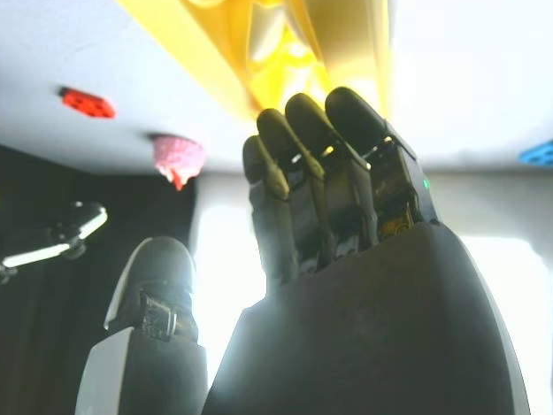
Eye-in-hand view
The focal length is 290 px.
- How far off is the point at (140,48) from whoever took this picture? Give it in millimeters. Reply in plain English.
- It's about 220 mm away.
- Let me check the distance from the point at (242,189) to the point at (26,168). Give it in millimeters. Reply in plain English.
- About 420 mm.
- How far is the point at (26,168) from me, looking through this camera? Give it in millimeters. Reply in plain English.
- It's roughly 564 mm from the lens.
- What's the distance between the point at (240,168) and the point at (140,48)? Give it in millimeters. Reply in plain English.
- Best guess: 280 mm.
